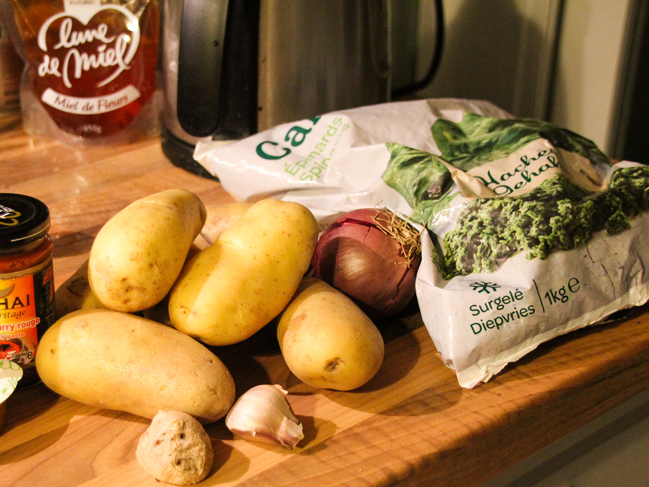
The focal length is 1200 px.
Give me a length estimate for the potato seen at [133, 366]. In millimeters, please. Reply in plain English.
Approximately 96 millimeters.
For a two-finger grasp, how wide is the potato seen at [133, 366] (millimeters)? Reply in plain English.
It's about 44 millimeters across.
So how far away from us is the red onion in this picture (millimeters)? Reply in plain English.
The camera is 642 millimeters from the red onion.
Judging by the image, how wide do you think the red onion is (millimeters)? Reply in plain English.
Around 59 millimeters across.
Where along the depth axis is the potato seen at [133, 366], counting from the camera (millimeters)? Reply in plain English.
Around 568 millimeters.
